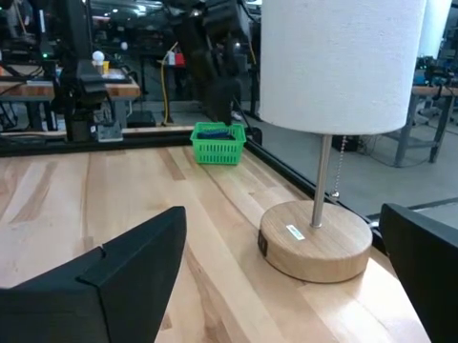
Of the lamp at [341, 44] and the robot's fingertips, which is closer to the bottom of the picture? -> The robot's fingertips are closer to the bottom edge than the lamp at [341, 44].
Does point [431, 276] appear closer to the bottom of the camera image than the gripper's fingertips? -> Yes.
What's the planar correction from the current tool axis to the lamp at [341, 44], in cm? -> 5.4 cm right and 6.4 cm up should do it.
